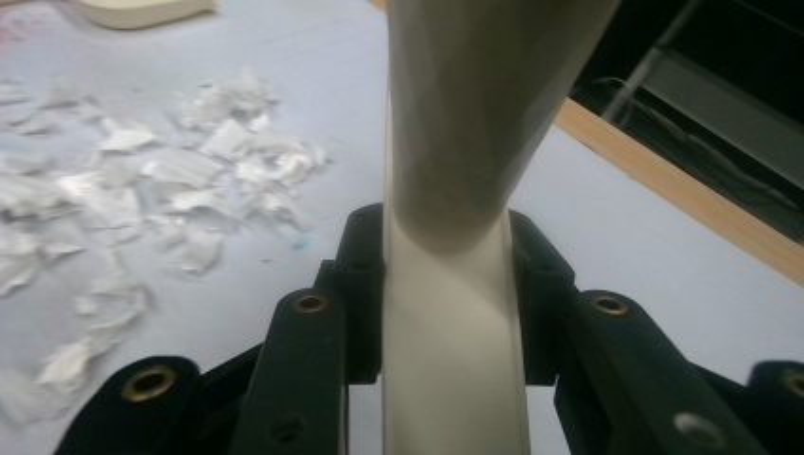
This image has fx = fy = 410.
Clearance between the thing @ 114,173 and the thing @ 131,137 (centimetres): 1.1
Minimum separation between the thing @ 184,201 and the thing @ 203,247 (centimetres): 1.4
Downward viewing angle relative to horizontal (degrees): 51
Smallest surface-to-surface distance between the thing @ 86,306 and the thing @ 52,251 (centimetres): 2.7
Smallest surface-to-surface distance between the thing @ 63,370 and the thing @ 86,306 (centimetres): 1.4
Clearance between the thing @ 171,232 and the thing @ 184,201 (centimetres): 0.8
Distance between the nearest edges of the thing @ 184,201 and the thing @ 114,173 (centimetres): 2.5
